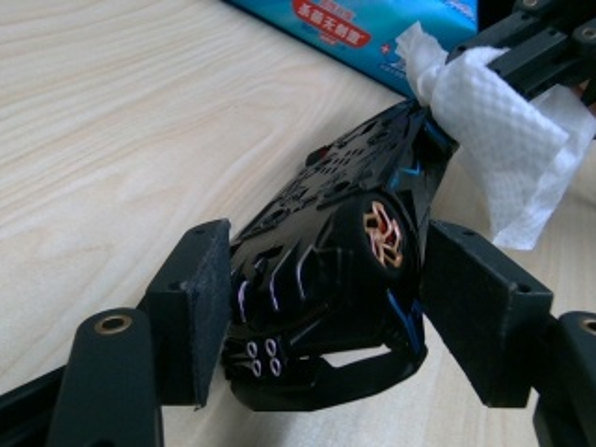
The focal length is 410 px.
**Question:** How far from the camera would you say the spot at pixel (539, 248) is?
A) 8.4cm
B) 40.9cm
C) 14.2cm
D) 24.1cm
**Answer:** D) 24.1cm

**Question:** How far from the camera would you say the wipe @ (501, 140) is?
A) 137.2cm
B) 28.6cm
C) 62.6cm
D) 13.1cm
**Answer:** D) 13.1cm

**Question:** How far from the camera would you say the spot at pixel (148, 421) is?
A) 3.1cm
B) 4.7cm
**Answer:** B) 4.7cm

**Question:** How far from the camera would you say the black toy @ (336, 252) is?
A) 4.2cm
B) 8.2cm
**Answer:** B) 8.2cm

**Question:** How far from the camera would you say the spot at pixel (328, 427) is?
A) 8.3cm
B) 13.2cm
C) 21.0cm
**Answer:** B) 13.2cm

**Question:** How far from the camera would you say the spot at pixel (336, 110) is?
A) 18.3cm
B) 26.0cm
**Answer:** B) 26.0cm

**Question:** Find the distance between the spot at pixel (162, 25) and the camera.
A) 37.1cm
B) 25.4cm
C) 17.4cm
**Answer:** B) 25.4cm

